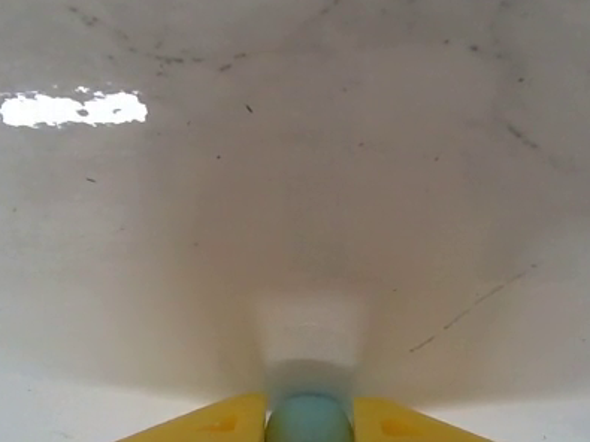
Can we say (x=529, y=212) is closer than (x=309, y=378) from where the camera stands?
Yes

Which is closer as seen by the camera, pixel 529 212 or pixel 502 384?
pixel 529 212

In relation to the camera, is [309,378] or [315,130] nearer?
[315,130]

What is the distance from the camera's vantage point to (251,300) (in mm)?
83

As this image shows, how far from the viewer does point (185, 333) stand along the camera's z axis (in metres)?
0.088

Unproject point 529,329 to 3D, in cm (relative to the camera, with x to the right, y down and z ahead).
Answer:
(3.4, 1.5, 8.4)

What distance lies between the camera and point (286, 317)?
0.085 m

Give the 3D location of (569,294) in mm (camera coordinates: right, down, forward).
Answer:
(37, 10, 79)

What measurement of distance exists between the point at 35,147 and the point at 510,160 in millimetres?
54

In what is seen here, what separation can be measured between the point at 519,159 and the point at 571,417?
2.15 inches

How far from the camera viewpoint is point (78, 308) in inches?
3.36

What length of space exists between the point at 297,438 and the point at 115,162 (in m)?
0.048

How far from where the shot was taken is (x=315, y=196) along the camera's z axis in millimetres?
71

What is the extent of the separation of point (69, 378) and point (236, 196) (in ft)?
0.158

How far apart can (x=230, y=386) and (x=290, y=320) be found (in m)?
0.019

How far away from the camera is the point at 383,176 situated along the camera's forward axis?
69 millimetres

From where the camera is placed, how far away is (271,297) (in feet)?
0.270

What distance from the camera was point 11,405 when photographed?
10.2 centimetres

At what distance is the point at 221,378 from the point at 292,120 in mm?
48

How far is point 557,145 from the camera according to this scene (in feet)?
0.212

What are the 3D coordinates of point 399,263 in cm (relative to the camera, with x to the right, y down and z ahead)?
(1.4, 0.6, 7.7)
